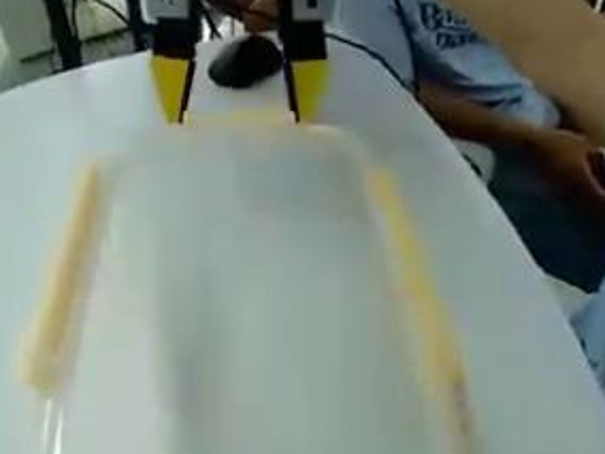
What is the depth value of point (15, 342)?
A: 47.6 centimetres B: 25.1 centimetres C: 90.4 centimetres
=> B
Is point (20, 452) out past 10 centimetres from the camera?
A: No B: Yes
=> B
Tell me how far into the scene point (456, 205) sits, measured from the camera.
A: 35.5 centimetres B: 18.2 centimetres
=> A
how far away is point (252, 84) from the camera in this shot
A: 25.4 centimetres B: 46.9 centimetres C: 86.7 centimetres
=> B
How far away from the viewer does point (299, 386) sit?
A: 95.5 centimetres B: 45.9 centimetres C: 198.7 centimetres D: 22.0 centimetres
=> D
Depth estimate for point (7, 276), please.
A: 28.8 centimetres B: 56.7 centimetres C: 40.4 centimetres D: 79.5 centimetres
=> A
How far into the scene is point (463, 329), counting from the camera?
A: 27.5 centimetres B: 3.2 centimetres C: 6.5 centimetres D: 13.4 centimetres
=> A
